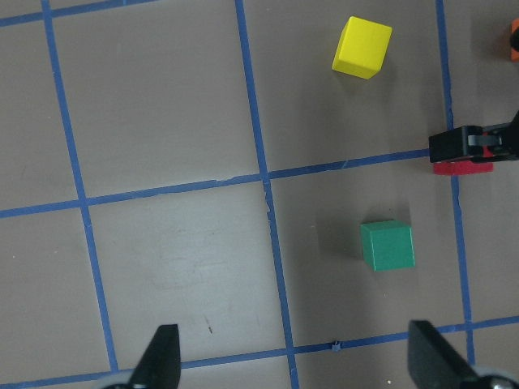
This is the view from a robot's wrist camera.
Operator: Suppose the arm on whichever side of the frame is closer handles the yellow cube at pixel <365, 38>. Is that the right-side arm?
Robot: yes
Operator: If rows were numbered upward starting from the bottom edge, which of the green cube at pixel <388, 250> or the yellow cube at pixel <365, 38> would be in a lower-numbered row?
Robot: the green cube
